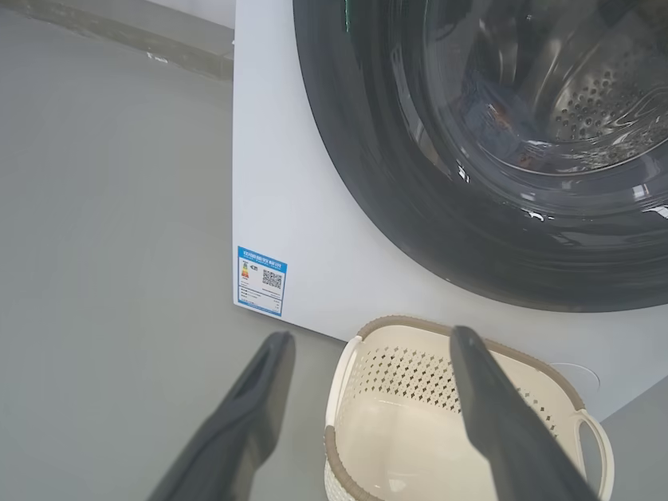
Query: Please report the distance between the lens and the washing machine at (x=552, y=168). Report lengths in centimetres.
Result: 35.1 cm
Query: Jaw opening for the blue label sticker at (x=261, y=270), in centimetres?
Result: 6.3 cm
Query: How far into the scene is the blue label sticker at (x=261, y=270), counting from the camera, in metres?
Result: 0.483 m
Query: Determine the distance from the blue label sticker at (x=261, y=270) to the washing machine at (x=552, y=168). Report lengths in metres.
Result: 0.343 m
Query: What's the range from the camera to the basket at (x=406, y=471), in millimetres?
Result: 462 mm
